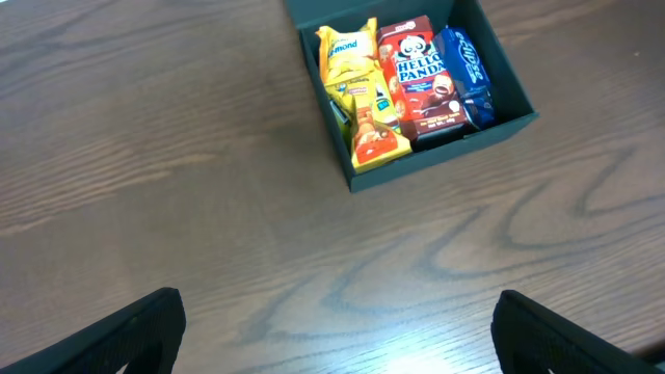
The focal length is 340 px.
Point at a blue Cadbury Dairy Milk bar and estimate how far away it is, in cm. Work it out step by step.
Location: (453, 45)
Edge pixels: (454, 83), (483, 69)
Apparent span = sqrt((483 - 454)**2 + (83 - 69)**2) = 32 px
True span ~ 3.5 cm
Distance = focal length * true span / apparent span = 340 * 3.5 / 32 = 37.2 cm
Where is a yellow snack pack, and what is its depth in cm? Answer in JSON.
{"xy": [347, 50], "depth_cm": 38.2}
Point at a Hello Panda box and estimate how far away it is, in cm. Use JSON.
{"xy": [423, 88], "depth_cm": 38.0}
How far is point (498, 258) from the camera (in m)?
0.385
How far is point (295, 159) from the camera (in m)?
0.422
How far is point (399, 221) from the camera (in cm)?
39.9
